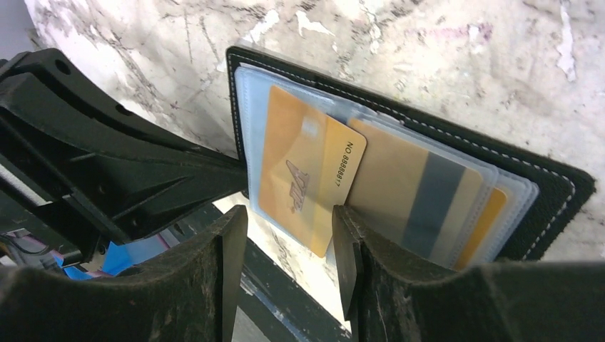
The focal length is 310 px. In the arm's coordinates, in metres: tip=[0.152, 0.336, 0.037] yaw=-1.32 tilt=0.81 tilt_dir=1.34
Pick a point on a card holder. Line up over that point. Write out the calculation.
Card holder: at (563, 183)
Spot straight below the gripper: (314, 195)
Error right in the image ~ 0.091 m
Error up in the image ~ 0.043 m
Image right, in the arm's axes = (cos(yaw), sin(yaw)) = (cos(-1.32), sin(-1.32)) = (0.248, -0.969)
Image up, in the arm's axes = (-sin(yaw), cos(yaw)) = (0.969, 0.248)
Move = error right * image right + error up * image up = 0.091 * (0.248, -0.969) + 0.043 * (0.969, 0.248) = (0.064, -0.078) m
New position = tip + move = (0.152, 0.336) + (0.064, -0.078) = (0.216, 0.258) m
Length of the move = sqrt(0.064**2 + (-0.078)**2) = 0.101 m
Lined up before moving (within 0.02 m)? 0.101 >= 0.02, so no
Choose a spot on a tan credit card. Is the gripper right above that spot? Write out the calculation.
Tan credit card: at (314, 147)
Spot straight below the gripper: (314, 195)
Error right in the image ~ 0.000 m
Error up in the image ~ 0.027 m
Image right, in the arm's axes = (cos(yaw), sin(yaw)) = (cos(-1.32), sin(-1.32)) = (0.248, -0.969)
Image up, in the arm's axes = (-sin(yaw), cos(yaw)) = (0.969, 0.248)
Move = error right * image right + error up * image up = 0.000 * (0.248, -0.969) + 0.027 * (0.969, 0.248) = (0.026, 0.007) m
New position = tip + move = (0.152, 0.336) + (0.026, 0.007) = (0.178, 0.343) m
Length of the move = sqrt(0.026**2 + 0.007**2) = 0.027 m
Lined up (within 0.02 m)? 0.027 >= 0.02, so no
